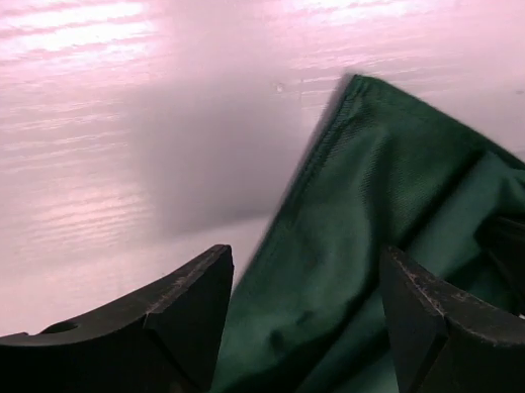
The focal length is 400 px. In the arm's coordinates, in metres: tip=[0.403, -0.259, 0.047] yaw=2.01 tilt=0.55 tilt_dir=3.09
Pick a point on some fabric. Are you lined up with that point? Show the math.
Fabric: pixel (397, 174)
Spot straight below the gripper: (288, 220)
Gap right in the picture ≈ 0.051 m
Gap up in the picture ≈ 0.017 m
Picture right, in the arm's axes = (cos(yaw), sin(yaw)) = (cos(2.01), sin(2.01)) = (-0.425, 0.905)
Picture up, in the arm's axes = (-sin(yaw), cos(yaw)) = (-0.905, -0.425)
Move = gap right × picture right + gap up × picture up = 0.051 × (-0.425, 0.905) + 0.017 × (-0.905, -0.425) = (-0.037, 0.039) m
Goal = tip + move = (0.403, -0.259) + (-0.037, 0.039) = (0.366, -0.220) m
Length of the move = √((-0.037)² + 0.039²) = 0.054 m
Lined up (within 0.02 m)? 0.054 ≥ 0.02, so no
